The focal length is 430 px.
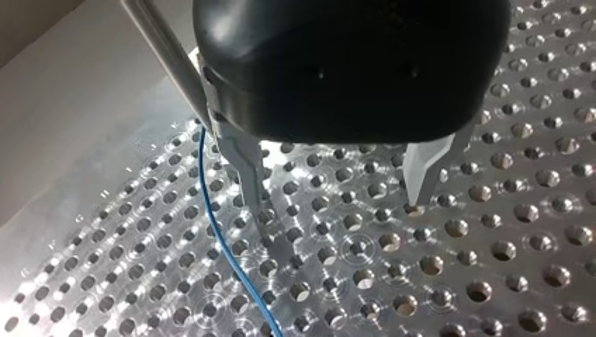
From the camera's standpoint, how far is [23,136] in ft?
5.222

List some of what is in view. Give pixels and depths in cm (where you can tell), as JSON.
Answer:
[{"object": "cable", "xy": [218, 239]}, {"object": "slim post", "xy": [166, 52], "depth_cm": 17.6}]

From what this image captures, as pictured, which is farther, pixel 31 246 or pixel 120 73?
pixel 120 73

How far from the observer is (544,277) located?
0.161 m

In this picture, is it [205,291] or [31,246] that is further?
[31,246]

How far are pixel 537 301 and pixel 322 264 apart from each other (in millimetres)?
84

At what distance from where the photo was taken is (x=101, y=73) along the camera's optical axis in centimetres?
168.7

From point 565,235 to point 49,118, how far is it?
180.6 centimetres

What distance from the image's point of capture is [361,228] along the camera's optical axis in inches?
7.64

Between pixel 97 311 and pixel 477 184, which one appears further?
pixel 97 311

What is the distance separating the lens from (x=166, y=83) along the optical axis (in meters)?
0.307

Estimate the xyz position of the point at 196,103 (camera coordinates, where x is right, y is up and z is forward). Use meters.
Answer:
(-0.050, 0.037, 0.199)

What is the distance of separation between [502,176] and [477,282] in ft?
0.170

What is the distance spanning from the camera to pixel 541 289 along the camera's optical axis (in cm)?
15.8

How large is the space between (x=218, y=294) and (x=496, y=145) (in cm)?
14.6

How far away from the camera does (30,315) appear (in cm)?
22.1

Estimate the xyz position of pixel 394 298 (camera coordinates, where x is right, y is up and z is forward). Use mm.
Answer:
(37, -47, 172)

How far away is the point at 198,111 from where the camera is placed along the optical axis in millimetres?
204
